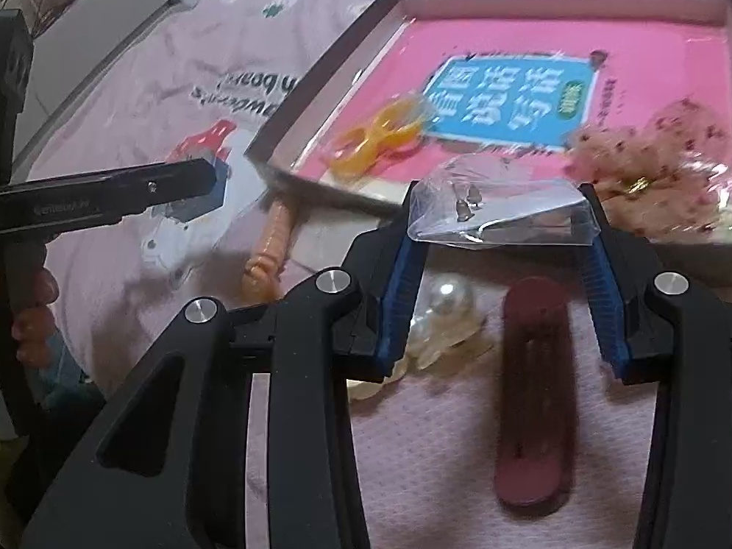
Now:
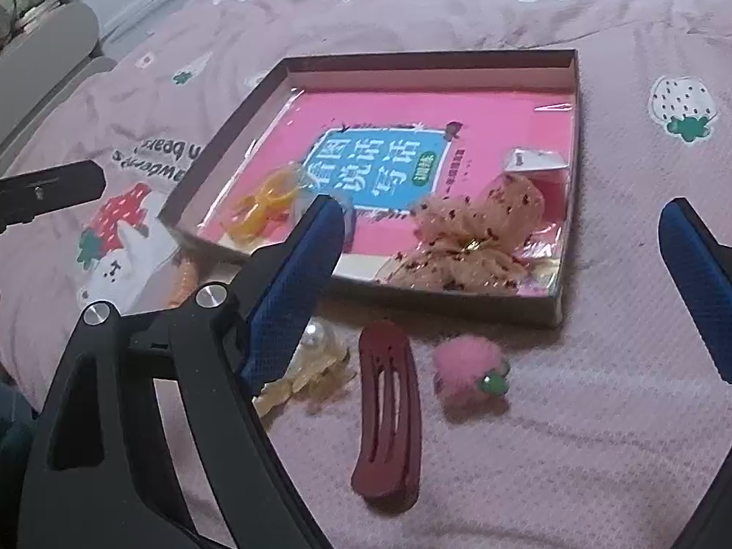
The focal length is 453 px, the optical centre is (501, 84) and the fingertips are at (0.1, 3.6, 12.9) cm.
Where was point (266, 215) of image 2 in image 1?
[378, 151]
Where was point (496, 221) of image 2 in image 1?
[672, 157]
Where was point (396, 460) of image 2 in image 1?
[551, 454]
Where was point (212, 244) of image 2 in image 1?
[310, 184]
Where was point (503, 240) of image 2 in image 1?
[683, 178]
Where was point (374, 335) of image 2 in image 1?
[522, 296]
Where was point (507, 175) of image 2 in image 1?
[686, 103]
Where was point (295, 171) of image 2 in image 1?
[416, 102]
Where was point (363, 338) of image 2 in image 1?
[508, 300]
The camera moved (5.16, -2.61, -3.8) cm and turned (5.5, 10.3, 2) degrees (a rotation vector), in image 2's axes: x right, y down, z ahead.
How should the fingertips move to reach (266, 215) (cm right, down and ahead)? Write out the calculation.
Match in image 1: (378, 151)
Lens distortion: too large to triangulate
Estimated depth ~ 30.2 cm
Right of the camera ~ -18.0 cm
Down from the camera ~ 10.0 cm
Offset = (right, down, depth) - fingertips = (-18.0, 10.0, 30.2) - (0.1, 3.6, 12.9) = (-18.1, 6.4, 17.3) cm
If I closed now, would that point be between the fingertips? no
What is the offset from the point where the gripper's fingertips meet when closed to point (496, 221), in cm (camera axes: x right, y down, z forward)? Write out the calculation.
Match in image 1: (672, 157)
Lens distortion: too large to triangulate
Estimated depth ~ 25.2 cm
Right of the camera ~ -0.3 cm
Down from the camera ~ 7.9 cm
Offset = (right, down, depth) - fingertips = (-0.3, 7.9, 25.2) - (0.1, 3.6, 12.9) = (-0.4, 4.3, 12.3) cm
If I closed now, would that point be between the fingertips? no
